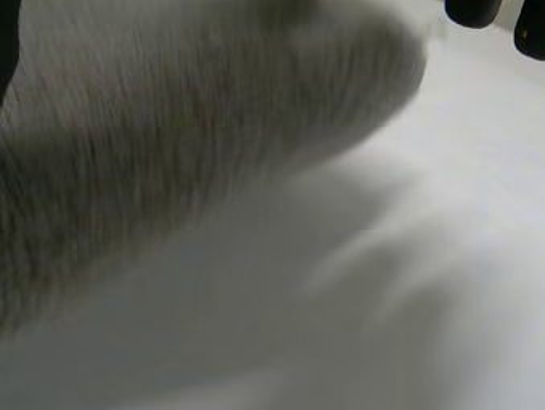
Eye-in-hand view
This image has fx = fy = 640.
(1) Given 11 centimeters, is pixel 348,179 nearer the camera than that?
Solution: no
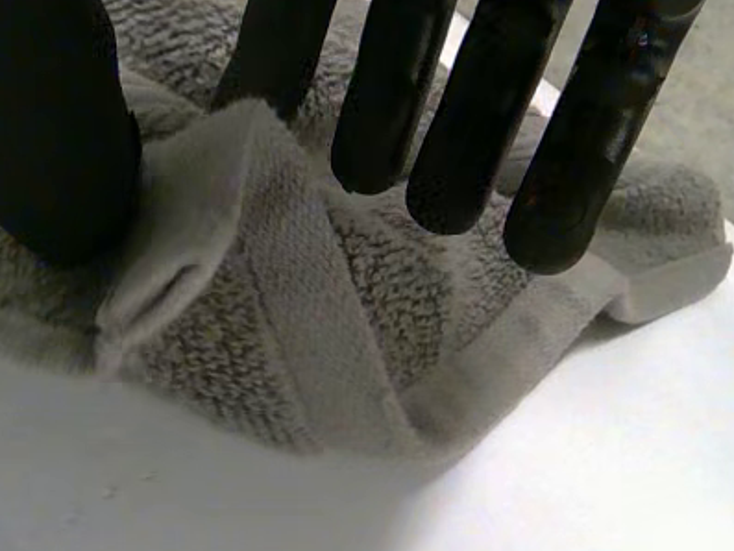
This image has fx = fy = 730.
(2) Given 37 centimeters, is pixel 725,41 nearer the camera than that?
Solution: no
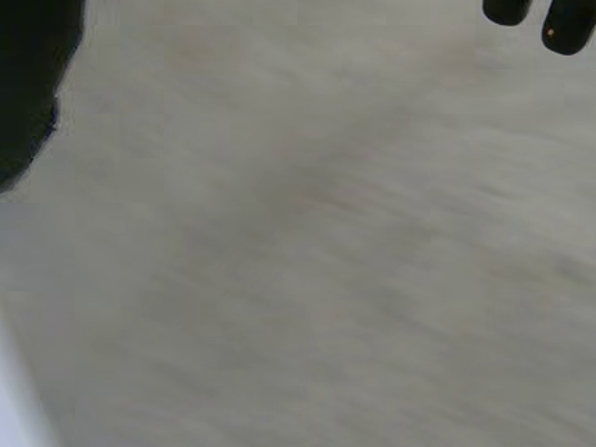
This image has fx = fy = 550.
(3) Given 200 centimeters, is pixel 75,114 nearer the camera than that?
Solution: yes
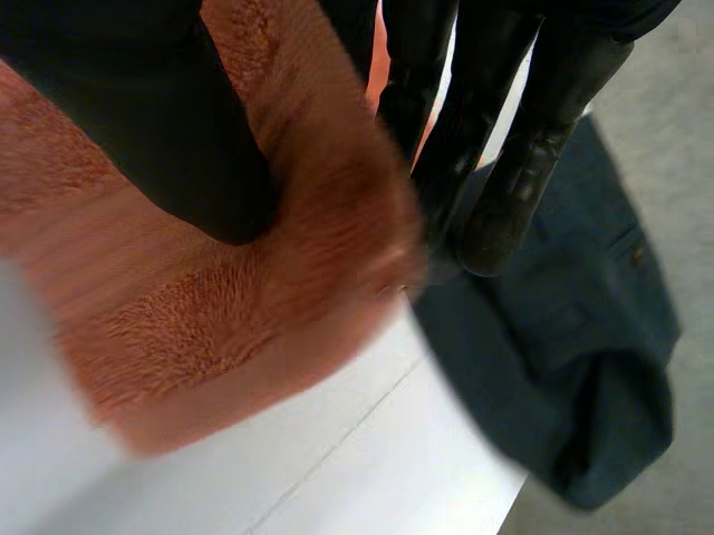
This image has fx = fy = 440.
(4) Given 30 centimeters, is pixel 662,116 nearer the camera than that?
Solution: no
